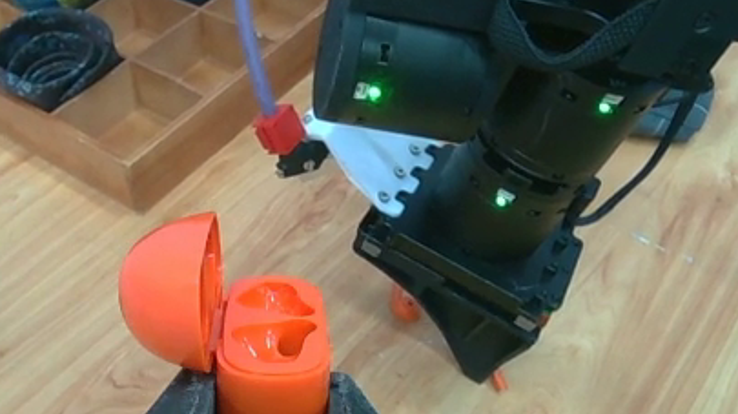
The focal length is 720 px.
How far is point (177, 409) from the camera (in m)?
0.11
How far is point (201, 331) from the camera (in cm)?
11.9
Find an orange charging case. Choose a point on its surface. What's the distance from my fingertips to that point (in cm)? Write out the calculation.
Where the fingertips would meet: pixel (271, 381), depth ≈ 14.9 cm
Orange charging case: pixel (261, 336), depth ≈ 12.6 cm
Forward = object depth - fingertip depth = 12.6 - 14.9 = -2.3 cm
Right of the fingertips ≈ -0.2 cm
Down from the fingertips ≈ -1.1 cm
Distance = sqrt(forward^2 + right^2 + down^2) = sqrt((-2.3)^2 + (-0.2)^2 + (-1.1)^2) = 2.6 cm
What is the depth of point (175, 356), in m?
0.12
